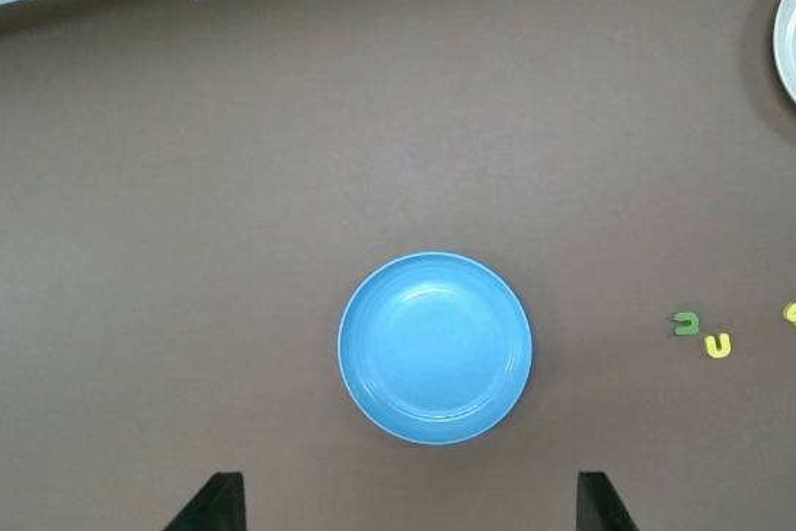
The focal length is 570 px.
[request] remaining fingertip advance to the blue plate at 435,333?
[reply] 42.4 centimeters
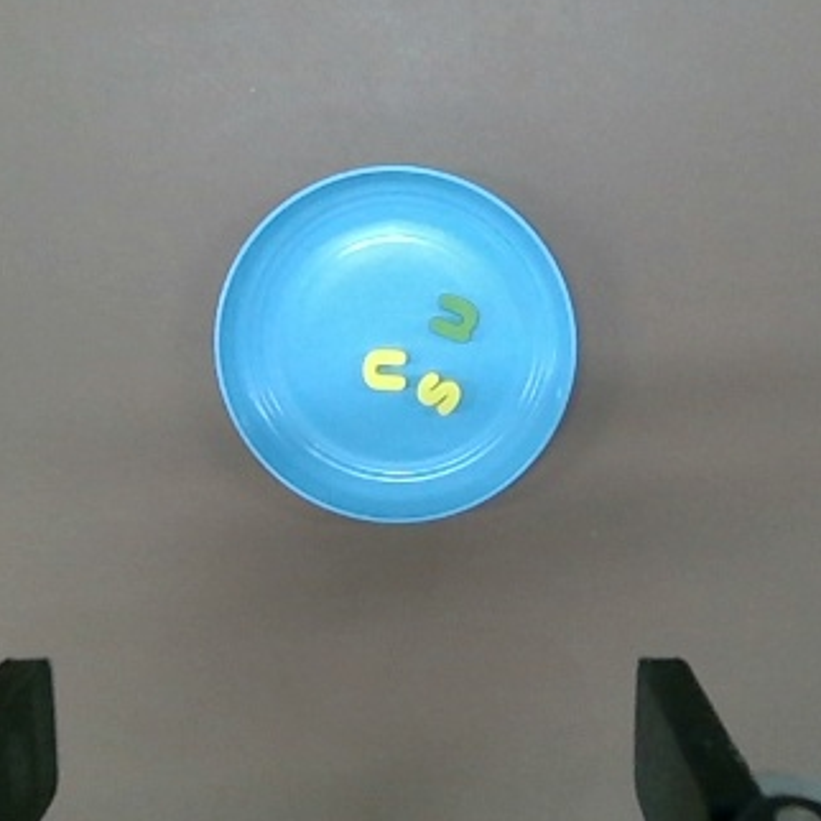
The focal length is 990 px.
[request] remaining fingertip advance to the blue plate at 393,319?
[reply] 39.6 centimeters
